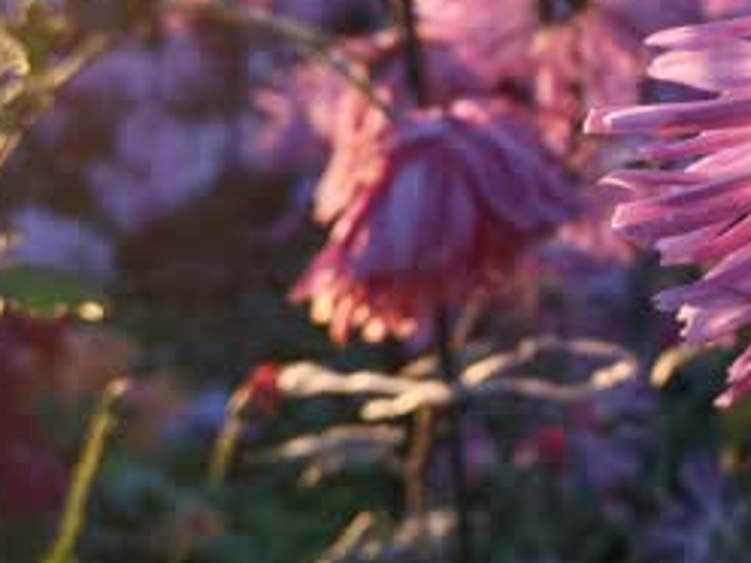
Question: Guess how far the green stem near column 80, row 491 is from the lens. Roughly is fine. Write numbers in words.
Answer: eighty centimetres

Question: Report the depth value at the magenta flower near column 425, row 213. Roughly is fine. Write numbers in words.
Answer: seventy-five centimetres

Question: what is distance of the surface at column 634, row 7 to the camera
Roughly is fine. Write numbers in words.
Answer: ninety-four centimetres

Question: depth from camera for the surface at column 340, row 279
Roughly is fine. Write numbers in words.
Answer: seventy-six centimetres

